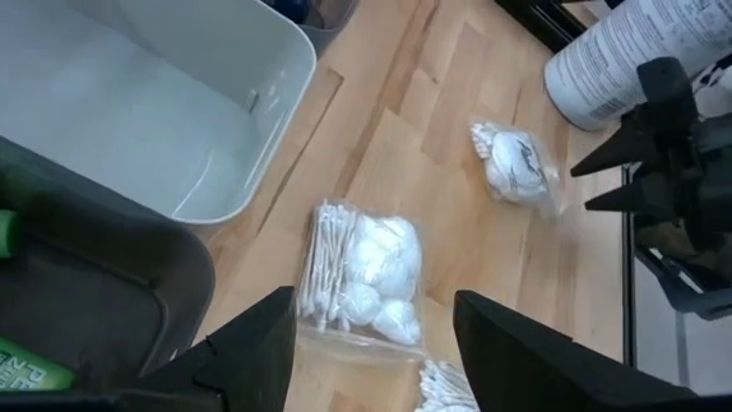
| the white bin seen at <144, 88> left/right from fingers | 14 centimeters to the left |
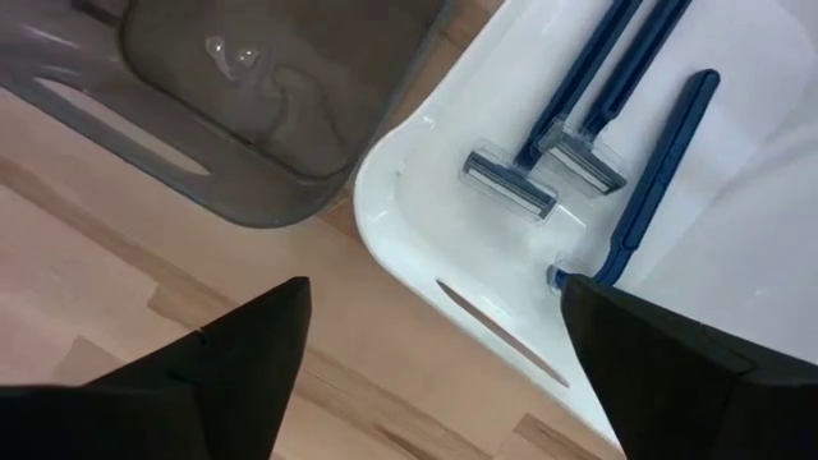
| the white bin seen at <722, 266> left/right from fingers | 13 centimeters to the right |
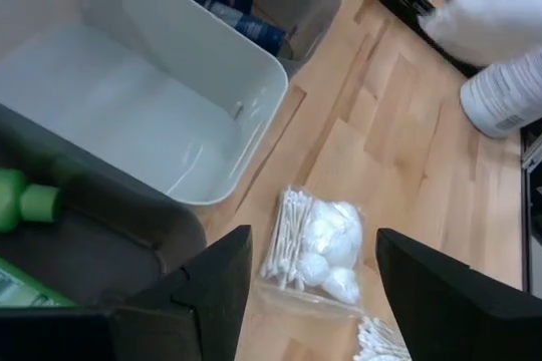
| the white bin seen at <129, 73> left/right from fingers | 14 centimeters to the left |
